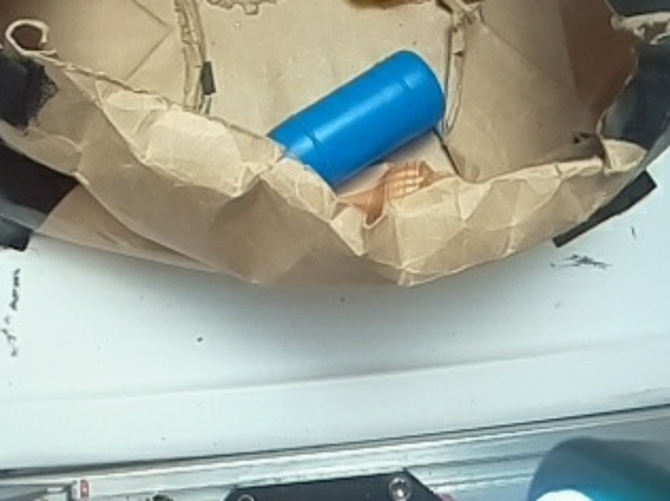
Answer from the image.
How far from the camera would you say the point at x=497, y=201 is?
Answer:
19.1 cm.
I need to know: is the point at x=119, y=34 over 20 cm from the camera? Return a boolean.
Answer:
True
What depth does the camera see the point at x=379, y=421 at?
Answer:
29.6 cm.
What's the distance from my viewpoint to the point at x=189, y=94?
Answer:
29.6 cm.
Using depth, how far is the point at x=379, y=421 from the point at x=119, y=34?
Answer:
20.0 cm.
